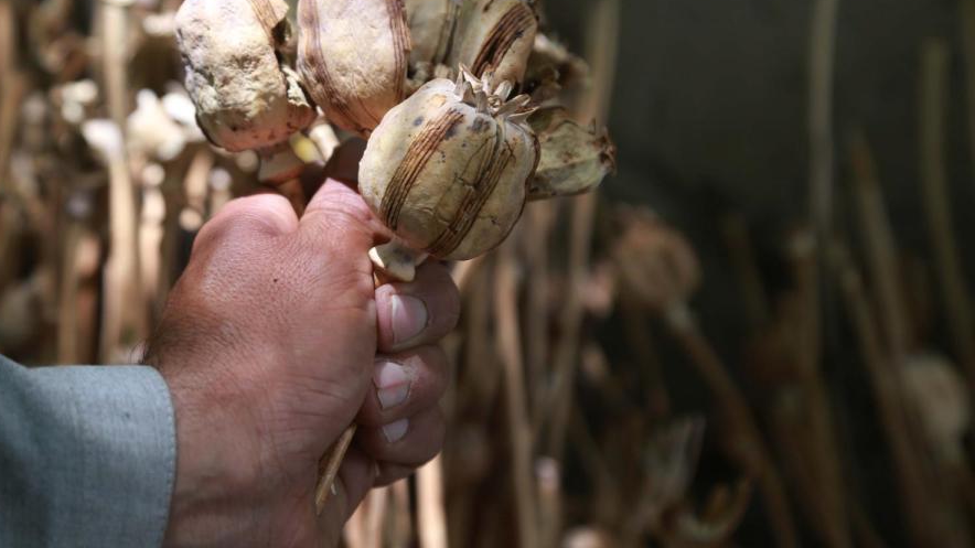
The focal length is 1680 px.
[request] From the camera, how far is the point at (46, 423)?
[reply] around 48.7 centimetres
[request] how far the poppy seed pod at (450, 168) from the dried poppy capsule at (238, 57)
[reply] around 7.2 centimetres
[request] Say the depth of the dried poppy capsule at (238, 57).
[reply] around 49.1 centimetres
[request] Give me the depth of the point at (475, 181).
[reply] around 47.2 centimetres
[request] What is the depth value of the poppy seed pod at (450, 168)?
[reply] around 47.1 centimetres
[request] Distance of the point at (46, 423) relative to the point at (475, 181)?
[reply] around 14.3 centimetres
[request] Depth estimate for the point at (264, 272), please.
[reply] around 51.7 centimetres
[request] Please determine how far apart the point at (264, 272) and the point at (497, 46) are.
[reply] around 10.0 centimetres
